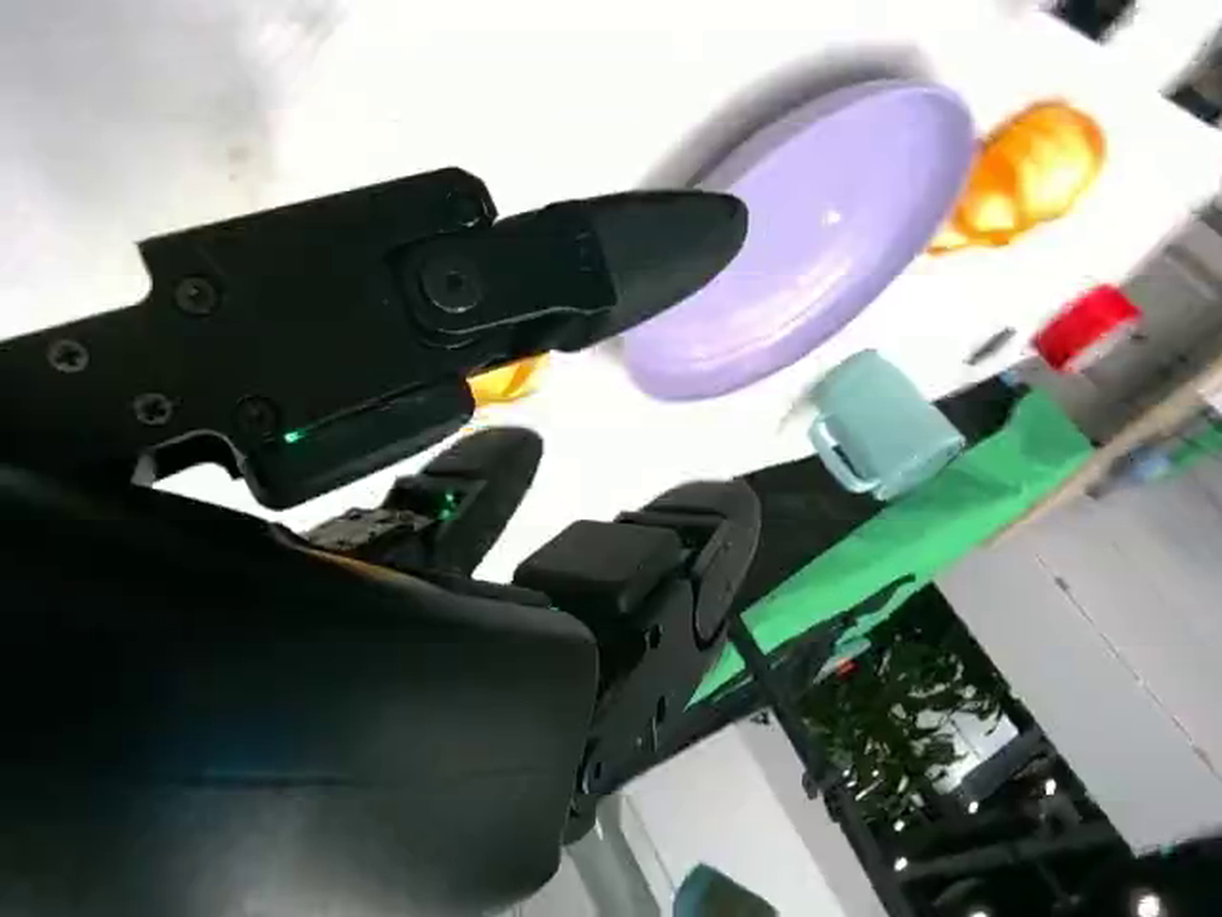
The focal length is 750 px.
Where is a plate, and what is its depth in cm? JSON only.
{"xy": [841, 230], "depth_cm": 38.9}
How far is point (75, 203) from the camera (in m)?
0.19
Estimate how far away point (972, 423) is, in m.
1.02
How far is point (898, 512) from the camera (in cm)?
97.6
